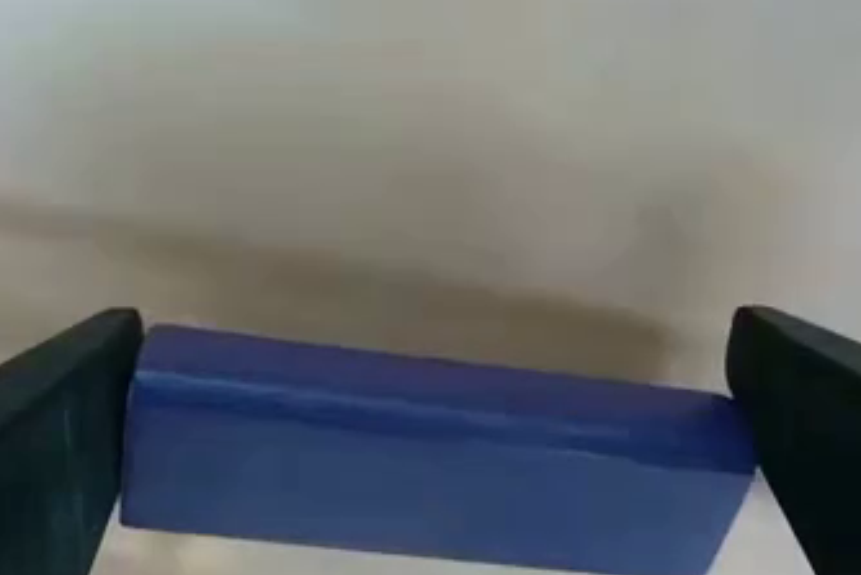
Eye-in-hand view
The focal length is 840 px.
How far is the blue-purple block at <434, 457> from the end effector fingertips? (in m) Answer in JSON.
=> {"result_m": 0.016}
